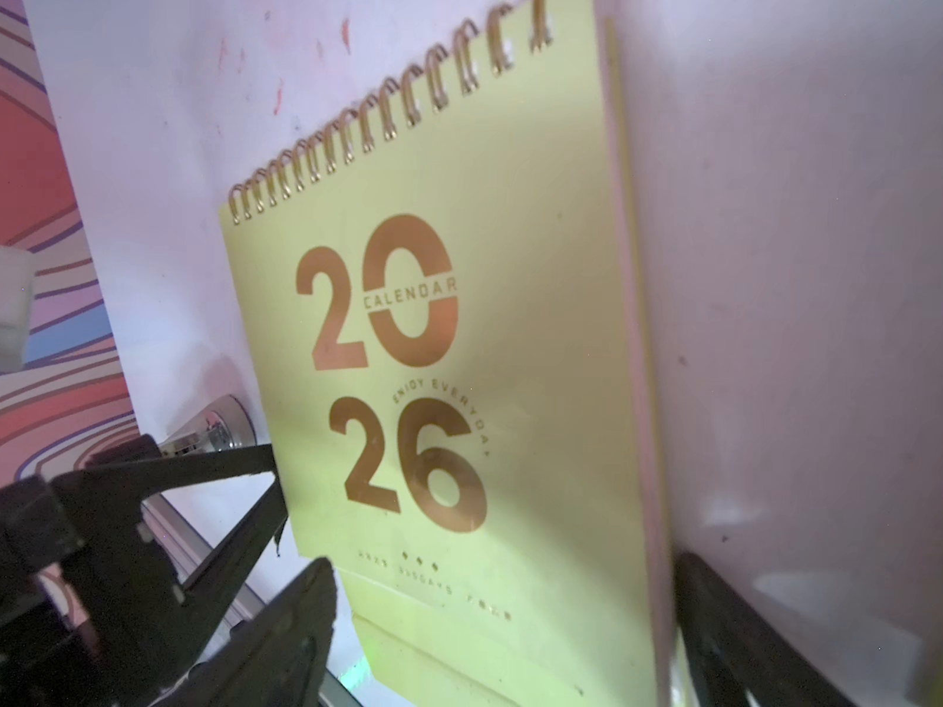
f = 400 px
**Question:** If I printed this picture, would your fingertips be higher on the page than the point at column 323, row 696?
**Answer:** Yes.

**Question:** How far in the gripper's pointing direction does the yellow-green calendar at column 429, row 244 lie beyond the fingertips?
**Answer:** About 36 mm, forward only.

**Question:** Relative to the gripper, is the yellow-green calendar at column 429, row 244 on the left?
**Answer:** yes

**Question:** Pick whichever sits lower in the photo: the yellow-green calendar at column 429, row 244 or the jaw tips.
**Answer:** The jaw tips are lower in the photo.

